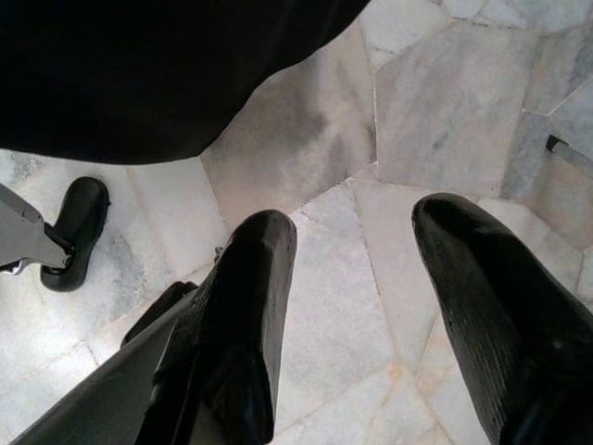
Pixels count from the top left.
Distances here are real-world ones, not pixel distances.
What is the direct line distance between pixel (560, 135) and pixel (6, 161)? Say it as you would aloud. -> Ninety-seven centimetres
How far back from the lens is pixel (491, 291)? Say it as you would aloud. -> Seven centimetres
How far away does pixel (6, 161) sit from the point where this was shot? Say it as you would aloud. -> Sixty-two centimetres
